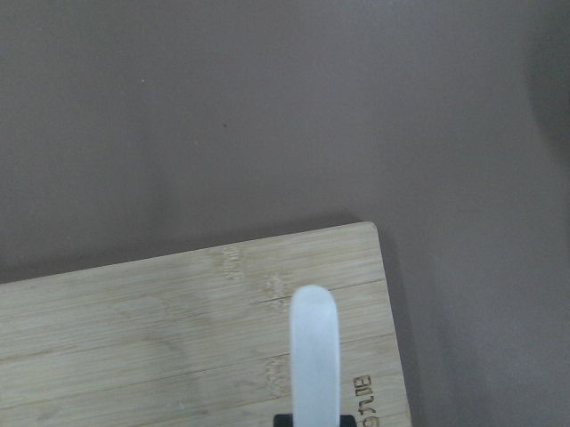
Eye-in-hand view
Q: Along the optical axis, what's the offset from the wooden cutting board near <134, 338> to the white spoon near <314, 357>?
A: -79 mm.
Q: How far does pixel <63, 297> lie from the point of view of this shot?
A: 221 mm.
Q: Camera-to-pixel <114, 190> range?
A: 240 mm.
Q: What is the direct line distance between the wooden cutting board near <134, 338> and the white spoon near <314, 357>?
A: 122 mm.
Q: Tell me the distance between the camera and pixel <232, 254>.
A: 229 mm.
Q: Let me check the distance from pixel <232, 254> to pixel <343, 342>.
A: 79 mm.
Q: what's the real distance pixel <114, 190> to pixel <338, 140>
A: 136 mm.
